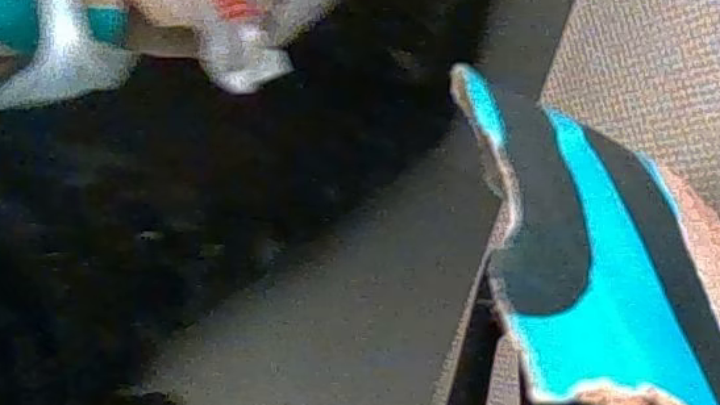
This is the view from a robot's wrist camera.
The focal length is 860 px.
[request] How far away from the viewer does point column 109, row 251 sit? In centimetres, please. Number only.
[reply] 25.7
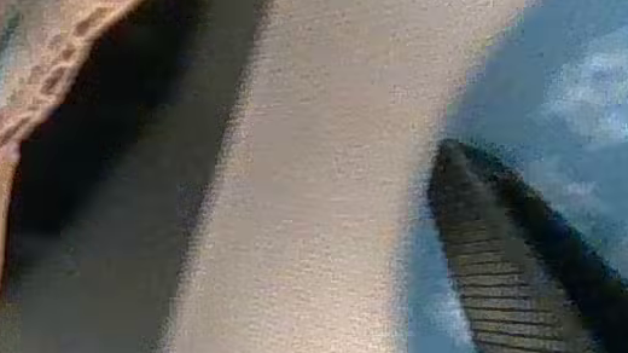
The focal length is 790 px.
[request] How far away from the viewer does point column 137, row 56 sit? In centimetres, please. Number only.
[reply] 44.0
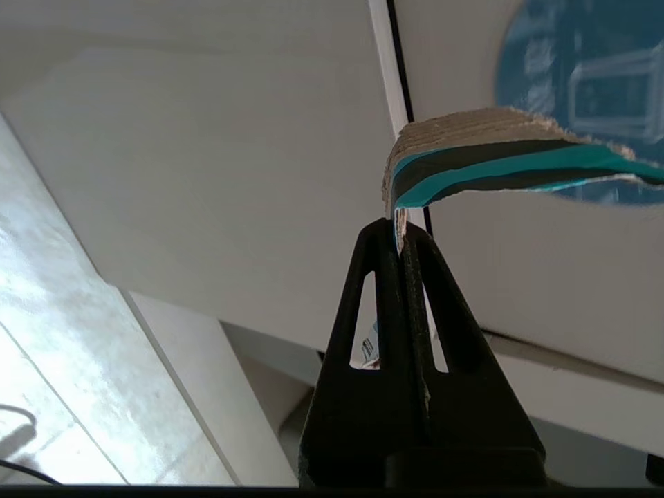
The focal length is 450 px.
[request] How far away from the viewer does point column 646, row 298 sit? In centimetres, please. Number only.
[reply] 20.3
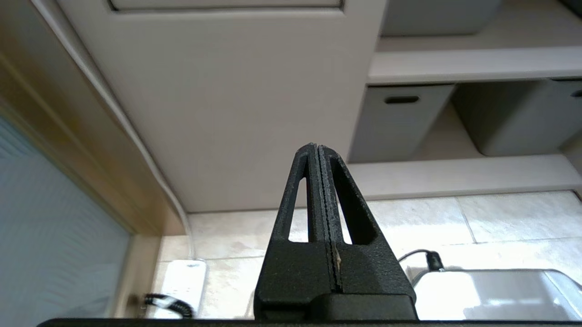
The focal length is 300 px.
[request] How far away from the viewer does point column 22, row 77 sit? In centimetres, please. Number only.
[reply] 35.2
